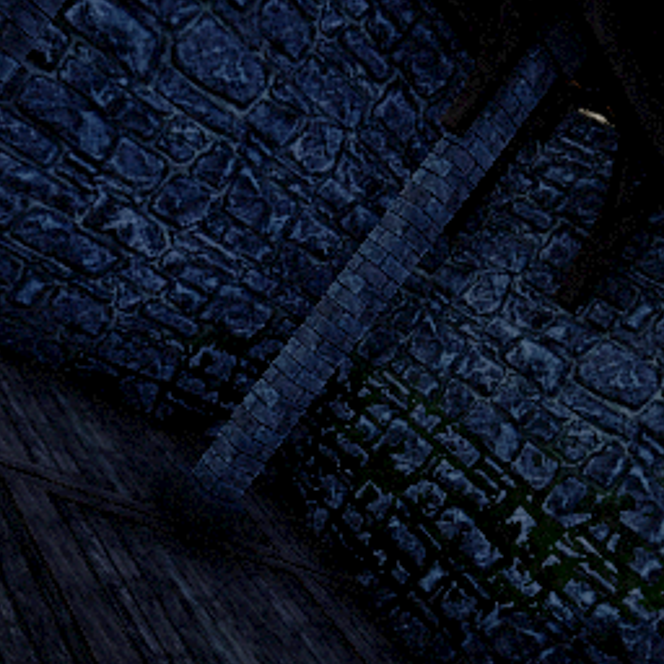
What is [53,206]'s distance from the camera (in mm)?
8701

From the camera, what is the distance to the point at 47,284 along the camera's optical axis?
8962 millimetres

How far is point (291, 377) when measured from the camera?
7.37m

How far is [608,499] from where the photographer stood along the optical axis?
299 inches

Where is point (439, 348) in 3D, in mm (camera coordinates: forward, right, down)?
(9911, 1319, 235)

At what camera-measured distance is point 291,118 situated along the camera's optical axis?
31.2 feet

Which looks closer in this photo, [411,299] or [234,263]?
[234,263]

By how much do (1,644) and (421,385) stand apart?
6.22m

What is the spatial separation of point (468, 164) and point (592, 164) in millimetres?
3055

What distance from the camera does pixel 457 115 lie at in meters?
7.20

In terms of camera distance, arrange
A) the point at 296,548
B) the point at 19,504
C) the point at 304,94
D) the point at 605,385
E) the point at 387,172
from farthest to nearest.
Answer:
the point at 387,172
the point at 304,94
the point at 296,548
the point at 605,385
the point at 19,504

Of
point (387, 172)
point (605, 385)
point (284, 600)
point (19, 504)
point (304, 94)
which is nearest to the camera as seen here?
point (19, 504)

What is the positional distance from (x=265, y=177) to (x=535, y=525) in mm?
4744

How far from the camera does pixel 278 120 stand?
31.0 ft

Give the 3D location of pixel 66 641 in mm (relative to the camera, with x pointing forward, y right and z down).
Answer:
(4729, -1469, 1760)

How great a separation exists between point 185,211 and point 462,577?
4787mm

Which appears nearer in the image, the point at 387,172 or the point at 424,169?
the point at 424,169

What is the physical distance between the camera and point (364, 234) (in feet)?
34.8

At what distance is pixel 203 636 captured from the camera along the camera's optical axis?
575cm

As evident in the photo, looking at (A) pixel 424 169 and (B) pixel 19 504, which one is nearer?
(B) pixel 19 504

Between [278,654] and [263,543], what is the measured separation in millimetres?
2198

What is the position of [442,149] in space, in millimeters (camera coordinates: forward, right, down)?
(7409, 994, -1513)

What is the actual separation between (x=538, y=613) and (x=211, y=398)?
16.0 feet
